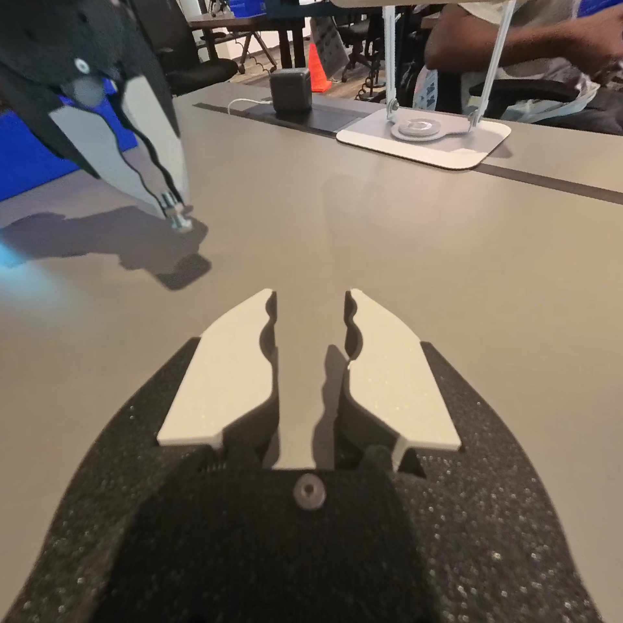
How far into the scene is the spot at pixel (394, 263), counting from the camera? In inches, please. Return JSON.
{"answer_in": 10}
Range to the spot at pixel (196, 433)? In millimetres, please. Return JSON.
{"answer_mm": 63}
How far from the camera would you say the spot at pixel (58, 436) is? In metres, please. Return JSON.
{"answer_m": 0.18}
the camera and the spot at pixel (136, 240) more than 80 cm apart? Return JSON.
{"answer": false}
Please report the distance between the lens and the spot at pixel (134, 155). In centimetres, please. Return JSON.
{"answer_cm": 47}
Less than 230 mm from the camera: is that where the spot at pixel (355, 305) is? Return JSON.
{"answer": true}
